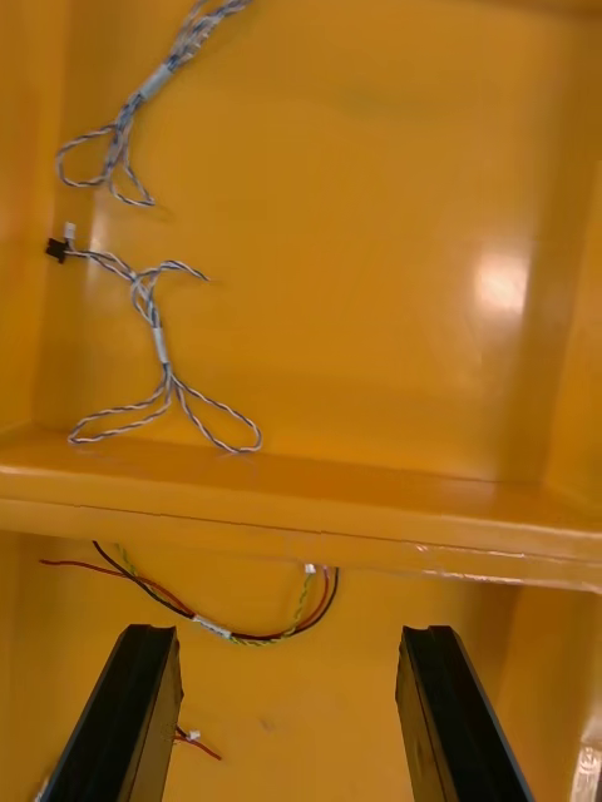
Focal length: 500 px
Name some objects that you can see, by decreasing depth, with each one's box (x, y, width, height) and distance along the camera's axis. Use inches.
1. twisted blue white cable: [65, 224, 197, 230], 10.7 in
2. twisted blue white cable: [56, 0, 195, 207], 10.1 in

